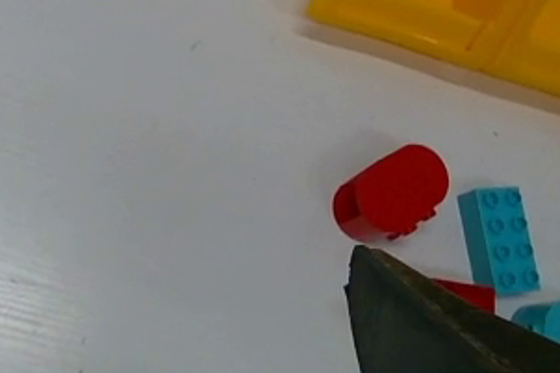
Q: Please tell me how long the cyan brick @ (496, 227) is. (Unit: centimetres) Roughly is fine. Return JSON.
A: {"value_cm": 6}
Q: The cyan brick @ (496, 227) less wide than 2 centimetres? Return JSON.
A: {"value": false}
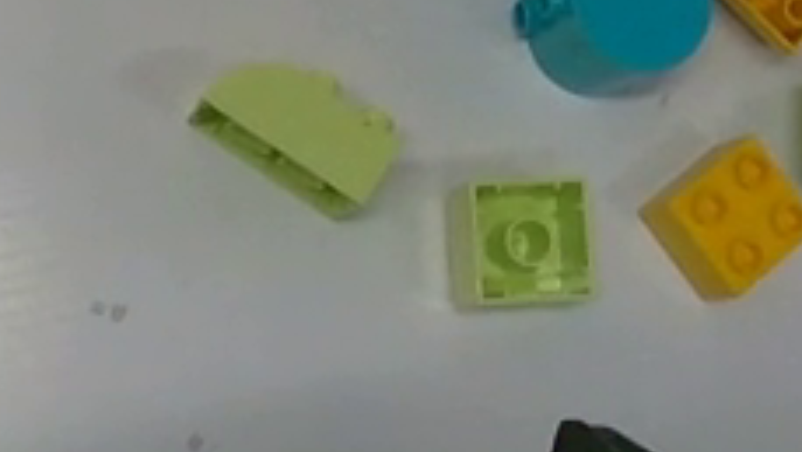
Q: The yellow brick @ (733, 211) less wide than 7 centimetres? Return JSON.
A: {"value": true}
